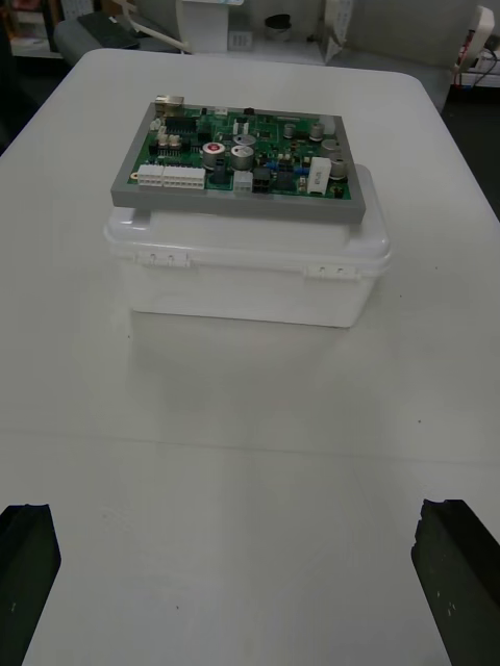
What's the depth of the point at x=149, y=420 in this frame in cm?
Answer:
35.3 cm
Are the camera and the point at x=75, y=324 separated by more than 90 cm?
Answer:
No
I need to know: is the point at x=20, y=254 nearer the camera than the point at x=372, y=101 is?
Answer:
Yes
